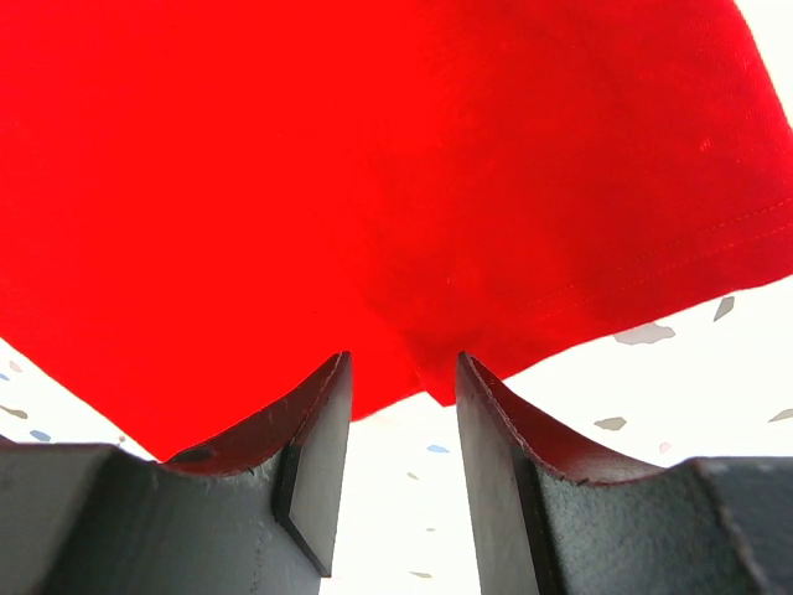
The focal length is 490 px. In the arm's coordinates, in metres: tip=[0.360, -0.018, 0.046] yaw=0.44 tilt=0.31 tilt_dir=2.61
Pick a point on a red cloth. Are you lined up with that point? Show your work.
Red cloth: at (252, 189)
Spot straight below the gripper: (420, 294)
Gap right in the picture ≈ -0.060 m
Gap up in the picture ≈ 0.036 m
Picture right, in the arm's axes = (cos(yaw), sin(yaw)) = (cos(0.44), sin(0.44)) = (0.905, 0.426)
Picture up, in the arm's axes = (-sin(yaw), cos(yaw)) = (-0.426, 0.905)
Move = gap right * picture right + gap up * picture up = -0.060 * (0.905, 0.426) + 0.036 * (-0.426, 0.905) = (-0.070, 0.007) m
Target = tip + move = (0.360, -0.018) + (-0.070, 0.007) = (0.290, -0.011) m
Distance to move = sqrt((-0.070)^2 + 0.007^2) = 0.070 m
Lined up (within 0.02 m)? 0.070 >= 0.02, so no
